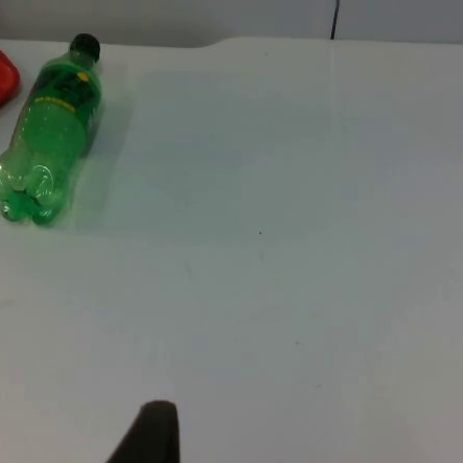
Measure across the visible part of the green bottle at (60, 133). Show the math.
Real span: about 6.0 cm
Edge pixels: (21, 113), (86, 146)
Span in the image = sqrt((86 - 21)^2 + (146 - 113)^2) = 73 px
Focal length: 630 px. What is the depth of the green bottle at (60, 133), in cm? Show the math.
Depth = focal length * real span / span in the image = 630 * 6.0 / 73 = 51.8 cm
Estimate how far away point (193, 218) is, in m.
0.539
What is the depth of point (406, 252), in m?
0.512
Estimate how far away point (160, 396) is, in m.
0.429
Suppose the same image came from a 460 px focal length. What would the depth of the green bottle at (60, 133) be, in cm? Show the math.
Depth = focal length * real span / span in the image = 460 * 6.0 / 73 = 37.8 cm
